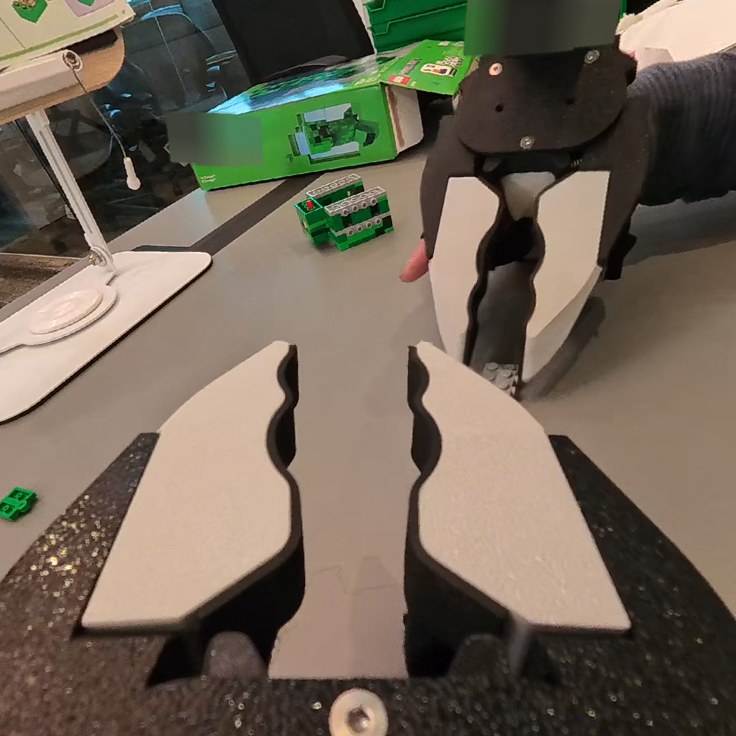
Operator: what depth is the white stand at (55, 317) at
(Unit: mm) Number only.
Robot: 397
Operator: Please report the distance between the lens and the green box at (307, 135). (Unit: mm) Number only.
Robot: 542
Operator: I need to know which of the spot at pixel (427, 451) and the spot at pixel (70, 601) is farther from the camera.
Robot: spot at pixel (427, 451)
